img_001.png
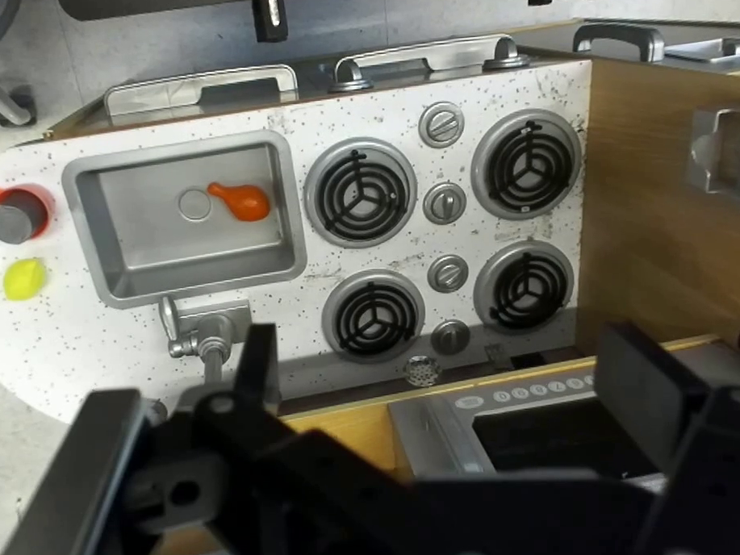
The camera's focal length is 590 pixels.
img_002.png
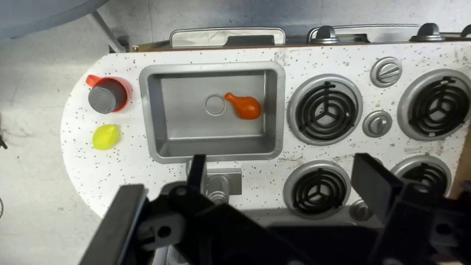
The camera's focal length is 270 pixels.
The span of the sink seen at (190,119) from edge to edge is 17.4 centimetres.
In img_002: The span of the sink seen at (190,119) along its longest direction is 25.5 centimetres.
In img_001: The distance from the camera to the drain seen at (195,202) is 74.4 centimetres.
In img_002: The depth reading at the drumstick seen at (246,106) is 51.2 centimetres.
